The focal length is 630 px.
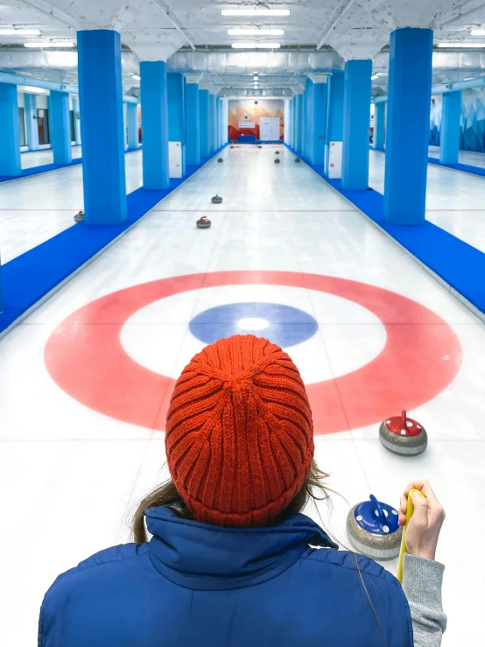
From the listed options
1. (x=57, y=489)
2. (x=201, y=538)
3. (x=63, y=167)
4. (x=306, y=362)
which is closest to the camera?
(x=201, y=538)

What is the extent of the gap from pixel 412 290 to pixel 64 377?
4578 mm

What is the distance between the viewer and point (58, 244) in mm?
10406

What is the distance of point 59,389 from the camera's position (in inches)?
197

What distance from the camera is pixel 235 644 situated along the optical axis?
3.53ft

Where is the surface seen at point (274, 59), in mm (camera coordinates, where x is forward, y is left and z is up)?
(19562, -985, 8151)

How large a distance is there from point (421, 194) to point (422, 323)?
636cm

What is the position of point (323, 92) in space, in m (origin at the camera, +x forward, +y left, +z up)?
(28.14, -3.59, 10.25)

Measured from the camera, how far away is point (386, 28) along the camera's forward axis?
1205cm

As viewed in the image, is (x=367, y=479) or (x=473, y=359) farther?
(x=473, y=359)

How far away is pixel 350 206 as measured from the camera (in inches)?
625

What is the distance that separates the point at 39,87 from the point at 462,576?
26.5 meters

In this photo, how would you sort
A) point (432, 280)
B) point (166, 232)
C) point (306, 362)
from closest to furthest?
point (306, 362)
point (432, 280)
point (166, 232)

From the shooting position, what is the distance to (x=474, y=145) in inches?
1444

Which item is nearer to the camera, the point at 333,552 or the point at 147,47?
the point at 333,552

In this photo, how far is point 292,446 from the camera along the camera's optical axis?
117 centimetres

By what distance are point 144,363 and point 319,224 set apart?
8.18 m

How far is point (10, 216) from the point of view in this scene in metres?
13.7

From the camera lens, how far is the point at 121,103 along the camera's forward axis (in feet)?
40.5

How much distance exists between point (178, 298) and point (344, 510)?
452 cm

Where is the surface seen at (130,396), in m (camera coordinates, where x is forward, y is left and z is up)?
(4.85, 0.85, -0.56)

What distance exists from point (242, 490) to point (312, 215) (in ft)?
43.8

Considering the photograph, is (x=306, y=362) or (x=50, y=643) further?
(x=306, y=362)
